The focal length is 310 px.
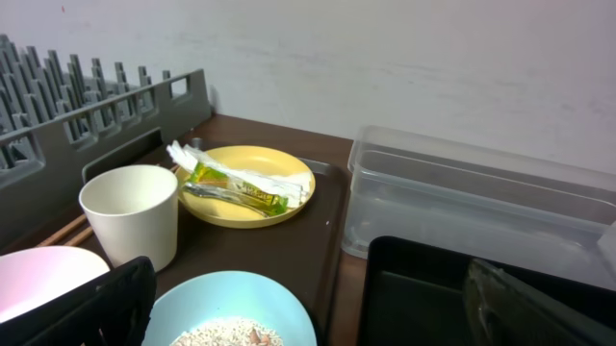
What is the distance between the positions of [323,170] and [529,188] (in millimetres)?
279

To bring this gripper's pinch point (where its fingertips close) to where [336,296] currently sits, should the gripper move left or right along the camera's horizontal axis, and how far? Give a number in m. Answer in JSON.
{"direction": "right", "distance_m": 0.030}

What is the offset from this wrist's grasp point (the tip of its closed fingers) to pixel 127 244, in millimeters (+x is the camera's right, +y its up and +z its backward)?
(-150, -27, -167)

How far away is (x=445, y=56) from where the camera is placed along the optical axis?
518 millimetres

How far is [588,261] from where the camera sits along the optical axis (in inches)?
14.72

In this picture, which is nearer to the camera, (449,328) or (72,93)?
(449,328)

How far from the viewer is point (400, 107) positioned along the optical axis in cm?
57.4

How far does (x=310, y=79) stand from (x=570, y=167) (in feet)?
1.615

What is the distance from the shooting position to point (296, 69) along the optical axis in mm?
588

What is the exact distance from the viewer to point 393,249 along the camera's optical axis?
317mm

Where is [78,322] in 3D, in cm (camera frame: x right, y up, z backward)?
(-5.0, -3.3, -6.8)

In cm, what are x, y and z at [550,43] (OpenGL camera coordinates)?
(37.5, 19.6, -47.3)

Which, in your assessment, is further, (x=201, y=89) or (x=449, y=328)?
(x=201, y=89)

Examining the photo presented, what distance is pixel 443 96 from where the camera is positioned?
548 mm

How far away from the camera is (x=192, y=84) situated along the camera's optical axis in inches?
22.45

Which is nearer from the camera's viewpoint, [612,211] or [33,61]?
[612,211]

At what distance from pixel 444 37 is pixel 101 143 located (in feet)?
1.747

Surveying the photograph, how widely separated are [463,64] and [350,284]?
0.418 metres

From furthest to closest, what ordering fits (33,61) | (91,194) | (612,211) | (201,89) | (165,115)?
(33,61) → (201,89) → (165,115) → (612,211) → (91,194)

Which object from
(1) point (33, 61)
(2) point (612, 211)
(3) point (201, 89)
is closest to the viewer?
(2) point (612, 211)

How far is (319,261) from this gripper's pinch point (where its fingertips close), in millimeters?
243

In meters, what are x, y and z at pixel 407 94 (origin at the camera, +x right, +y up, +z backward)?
(0.184, 0.138, -0.561)

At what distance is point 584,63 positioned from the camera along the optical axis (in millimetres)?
474

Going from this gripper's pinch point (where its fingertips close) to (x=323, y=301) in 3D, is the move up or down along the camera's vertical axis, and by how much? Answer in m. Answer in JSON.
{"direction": "down", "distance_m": 0.085}

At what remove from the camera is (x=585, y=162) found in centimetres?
54.1

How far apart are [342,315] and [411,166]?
0.754 feet

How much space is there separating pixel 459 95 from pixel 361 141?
287 mm
